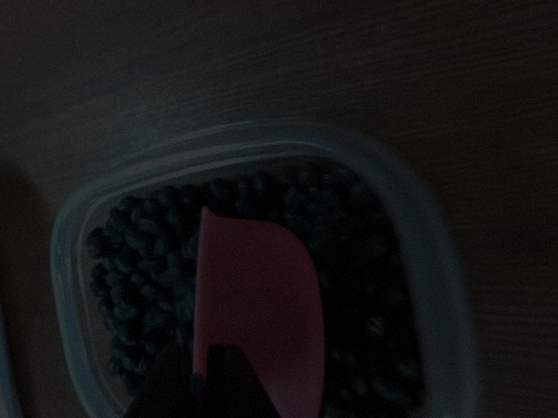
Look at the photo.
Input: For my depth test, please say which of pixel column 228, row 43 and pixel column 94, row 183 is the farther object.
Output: pixel column 228, row 43
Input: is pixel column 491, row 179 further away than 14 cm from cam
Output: yes
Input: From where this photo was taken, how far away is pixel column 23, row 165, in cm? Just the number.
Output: 32.2
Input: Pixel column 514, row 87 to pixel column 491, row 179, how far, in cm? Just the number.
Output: 3.3
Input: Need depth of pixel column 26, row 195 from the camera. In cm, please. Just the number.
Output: 32.4
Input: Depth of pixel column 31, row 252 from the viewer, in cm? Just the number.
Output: 32.8
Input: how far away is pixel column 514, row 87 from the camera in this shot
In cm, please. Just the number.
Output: 18.1
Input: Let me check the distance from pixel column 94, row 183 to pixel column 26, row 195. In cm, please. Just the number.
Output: 17.4
